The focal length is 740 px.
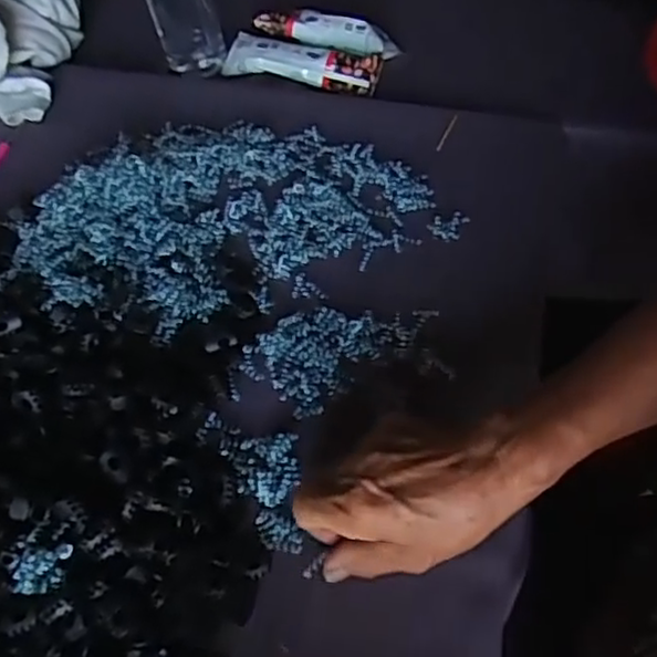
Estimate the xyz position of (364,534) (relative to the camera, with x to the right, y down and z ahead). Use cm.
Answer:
(1.9, 10.4, 38.9)

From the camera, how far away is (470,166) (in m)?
0.70

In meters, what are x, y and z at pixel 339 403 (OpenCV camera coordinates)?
(0.008, 0.047, 0.486)

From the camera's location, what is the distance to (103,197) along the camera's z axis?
23.02 inches

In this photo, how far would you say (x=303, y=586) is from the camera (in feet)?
1.40

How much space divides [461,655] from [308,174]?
366 mm

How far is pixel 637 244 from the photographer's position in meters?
0.74

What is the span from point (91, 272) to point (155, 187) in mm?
93

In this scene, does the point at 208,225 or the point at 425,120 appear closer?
the point at 208,225

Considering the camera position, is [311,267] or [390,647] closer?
[390,647]

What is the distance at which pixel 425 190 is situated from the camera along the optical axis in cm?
57.7

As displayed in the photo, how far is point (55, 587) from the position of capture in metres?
0.41

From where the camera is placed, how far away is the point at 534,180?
70.2cm

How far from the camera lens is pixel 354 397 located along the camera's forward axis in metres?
0.49

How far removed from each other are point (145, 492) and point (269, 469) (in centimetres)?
7.2

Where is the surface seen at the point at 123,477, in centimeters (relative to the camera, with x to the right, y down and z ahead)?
(-11.6, 8.3, 44.0)

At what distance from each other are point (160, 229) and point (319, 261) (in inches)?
5.01

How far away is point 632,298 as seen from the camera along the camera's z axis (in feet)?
2.64

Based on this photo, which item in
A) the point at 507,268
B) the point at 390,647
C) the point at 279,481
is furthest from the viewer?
the point at 507,268

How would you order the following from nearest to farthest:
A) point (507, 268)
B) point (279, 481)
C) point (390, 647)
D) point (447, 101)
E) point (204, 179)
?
point (390, 647) < point (279, 481) < point (204, 179) < point (447, 101) < point (507, 268)

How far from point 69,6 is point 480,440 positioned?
0.61 m

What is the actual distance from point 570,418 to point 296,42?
48.7cm
